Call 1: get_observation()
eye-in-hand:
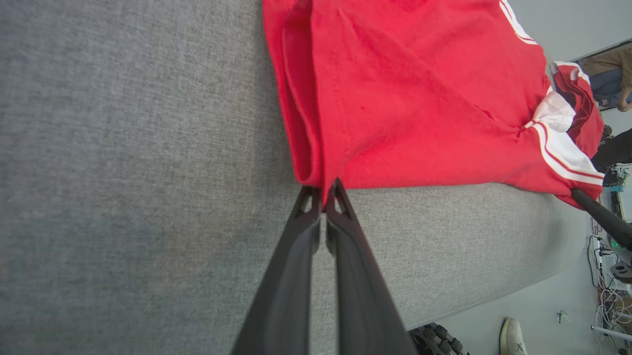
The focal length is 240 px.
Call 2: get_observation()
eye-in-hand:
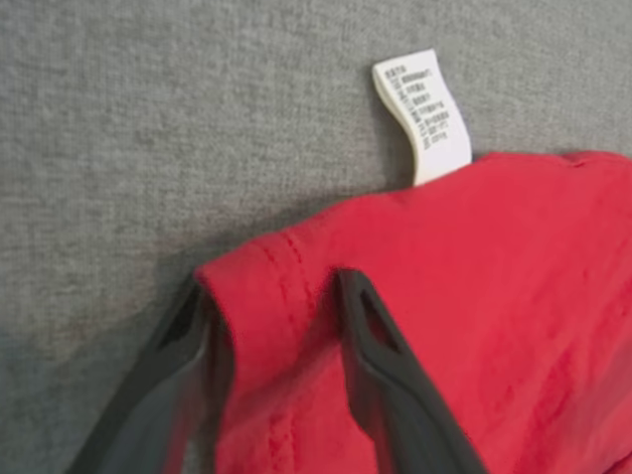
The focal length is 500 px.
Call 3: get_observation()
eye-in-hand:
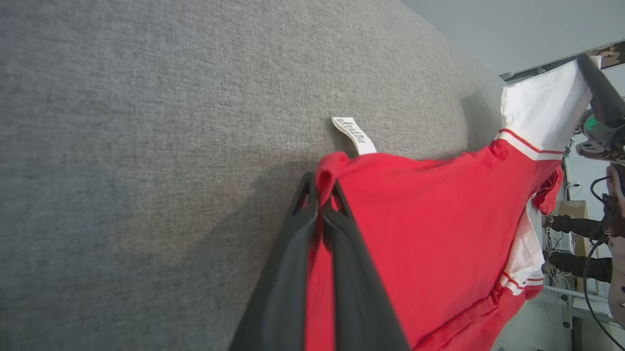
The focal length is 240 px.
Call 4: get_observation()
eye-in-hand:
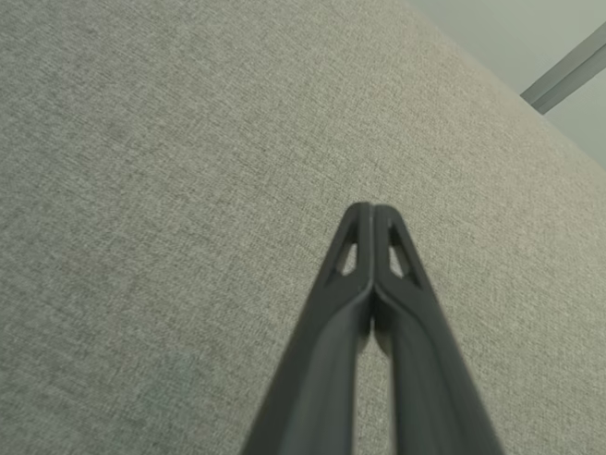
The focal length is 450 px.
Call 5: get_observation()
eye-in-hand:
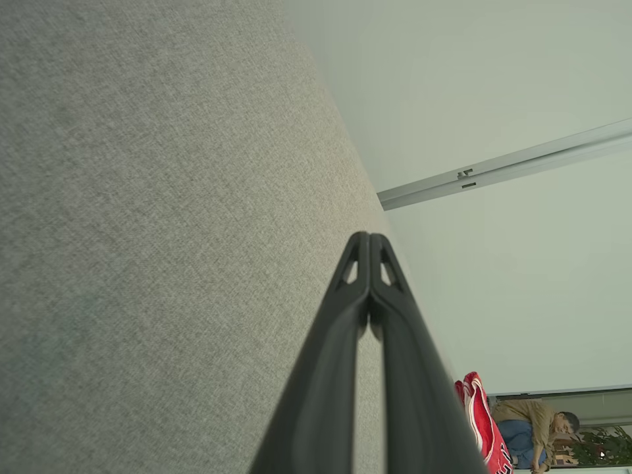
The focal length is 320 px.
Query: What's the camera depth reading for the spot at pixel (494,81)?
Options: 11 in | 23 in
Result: 23 in
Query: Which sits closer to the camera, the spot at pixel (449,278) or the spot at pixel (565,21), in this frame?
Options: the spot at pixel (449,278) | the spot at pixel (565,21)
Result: the spot at pixel (565,21)
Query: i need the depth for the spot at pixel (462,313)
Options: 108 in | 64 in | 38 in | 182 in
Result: 38 in
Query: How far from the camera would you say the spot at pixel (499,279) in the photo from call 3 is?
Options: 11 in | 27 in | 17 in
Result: 11 in
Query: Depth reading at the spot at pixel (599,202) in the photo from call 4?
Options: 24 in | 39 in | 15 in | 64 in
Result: 15 in
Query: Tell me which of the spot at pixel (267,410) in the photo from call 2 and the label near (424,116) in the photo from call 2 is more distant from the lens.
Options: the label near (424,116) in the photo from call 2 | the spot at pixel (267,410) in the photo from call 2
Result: the label near (424,116) in the photo from call 2
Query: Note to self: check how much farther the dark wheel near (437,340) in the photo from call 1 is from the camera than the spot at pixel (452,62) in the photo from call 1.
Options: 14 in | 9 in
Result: 9 in
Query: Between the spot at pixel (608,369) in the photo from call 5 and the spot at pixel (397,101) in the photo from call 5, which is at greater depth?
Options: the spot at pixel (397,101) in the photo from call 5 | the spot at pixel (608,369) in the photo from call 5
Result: the spot at pixel (608,369) in the photo from call 5
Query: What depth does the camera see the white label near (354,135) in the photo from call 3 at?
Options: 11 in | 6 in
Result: 6 in
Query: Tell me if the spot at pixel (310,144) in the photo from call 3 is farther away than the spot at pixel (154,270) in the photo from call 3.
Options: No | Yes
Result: Yes
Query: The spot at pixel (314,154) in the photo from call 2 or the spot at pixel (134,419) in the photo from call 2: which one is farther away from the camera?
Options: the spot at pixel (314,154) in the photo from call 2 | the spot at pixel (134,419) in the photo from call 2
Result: the spot at pixel (314,154) in the photo from call 2
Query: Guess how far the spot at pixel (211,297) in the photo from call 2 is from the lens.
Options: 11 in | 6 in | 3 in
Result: 3 in
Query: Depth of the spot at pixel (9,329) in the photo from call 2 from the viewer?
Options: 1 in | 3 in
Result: 3 in
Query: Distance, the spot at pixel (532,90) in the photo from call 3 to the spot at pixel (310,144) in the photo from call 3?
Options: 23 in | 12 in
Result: 12 in
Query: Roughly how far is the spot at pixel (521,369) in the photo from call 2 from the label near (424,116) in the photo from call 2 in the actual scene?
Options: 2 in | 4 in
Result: 4 in
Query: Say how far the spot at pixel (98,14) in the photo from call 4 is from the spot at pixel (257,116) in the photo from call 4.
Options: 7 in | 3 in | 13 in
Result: 3 in
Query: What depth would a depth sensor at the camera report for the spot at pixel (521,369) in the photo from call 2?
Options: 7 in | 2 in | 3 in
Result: 7 in
